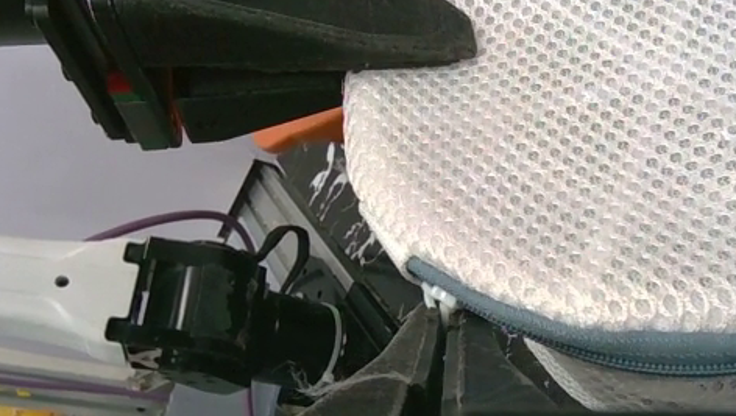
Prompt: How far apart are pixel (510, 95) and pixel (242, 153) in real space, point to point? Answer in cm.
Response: 60.6 cm.

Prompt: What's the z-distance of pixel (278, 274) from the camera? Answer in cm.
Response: 62.2 cm.

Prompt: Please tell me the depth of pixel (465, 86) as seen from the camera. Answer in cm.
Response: 16.6 cm.

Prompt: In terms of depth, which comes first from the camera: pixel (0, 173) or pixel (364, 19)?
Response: Pixel (364, 19).

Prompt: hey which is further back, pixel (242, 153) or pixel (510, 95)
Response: Pixel (242, 153).

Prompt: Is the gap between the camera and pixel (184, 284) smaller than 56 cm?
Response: Yes.

